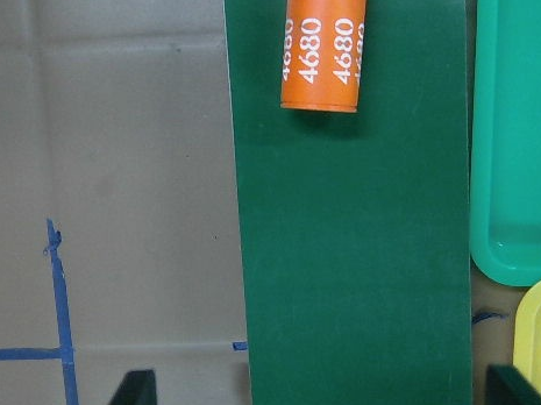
### How deep is the orange cylinder relative to the fingertips, in the gripper's pointing direction? [metres] Digits only.
0.154

### Determine the left-right offset of the orange cylinder from the fingertips. [metres]
0.014 right

### up or down in the picture so the gripper points at the orange cylinder
up

